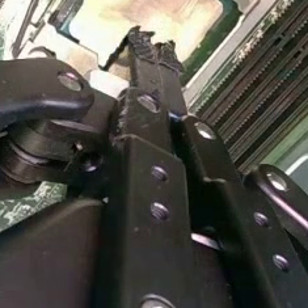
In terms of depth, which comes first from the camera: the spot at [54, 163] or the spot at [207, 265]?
The spot at [207, 265]
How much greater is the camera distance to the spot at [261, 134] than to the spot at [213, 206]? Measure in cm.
About 12.0 centimeters
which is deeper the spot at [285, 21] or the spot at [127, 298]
The spot at [285, 21]
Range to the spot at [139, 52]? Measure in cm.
About 14.9 centimeters
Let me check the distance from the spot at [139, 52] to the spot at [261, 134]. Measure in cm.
About 9.0 centimeters
